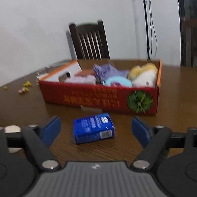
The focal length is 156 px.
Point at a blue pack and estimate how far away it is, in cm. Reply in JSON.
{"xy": [93, 128], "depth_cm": 27.0}
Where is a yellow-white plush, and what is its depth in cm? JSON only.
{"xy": [144, 73], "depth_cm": 41.2}
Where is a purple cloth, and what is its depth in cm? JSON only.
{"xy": [106, 69], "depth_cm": 50.5}
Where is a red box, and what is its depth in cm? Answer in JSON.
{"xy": [100, 98], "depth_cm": 35.5}
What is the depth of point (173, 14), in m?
1.576
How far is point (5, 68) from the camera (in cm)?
68.5
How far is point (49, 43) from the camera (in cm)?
88.9
